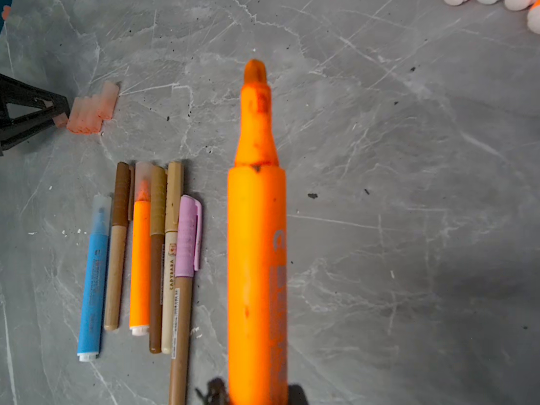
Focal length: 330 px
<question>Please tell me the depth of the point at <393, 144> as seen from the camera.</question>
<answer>19.6 cm</answer>
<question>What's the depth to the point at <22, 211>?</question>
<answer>37.4 cm</answer>
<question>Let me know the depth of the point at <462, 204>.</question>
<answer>17.1 cm</answer>
